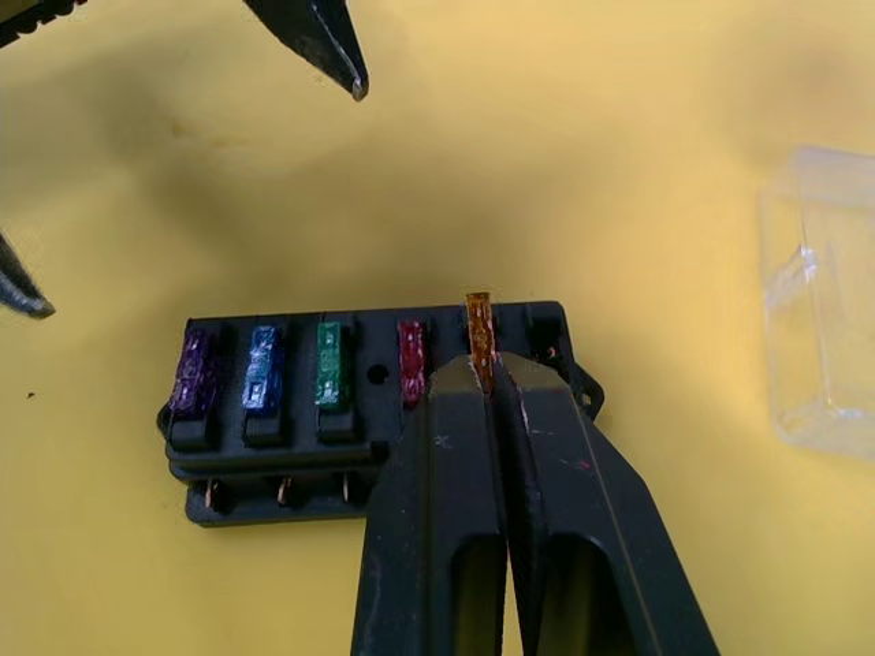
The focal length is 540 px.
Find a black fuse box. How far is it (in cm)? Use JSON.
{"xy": [302, 463], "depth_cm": 11.4}
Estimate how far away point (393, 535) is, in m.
0.060
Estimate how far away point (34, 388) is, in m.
0.142
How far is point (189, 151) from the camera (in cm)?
18.2
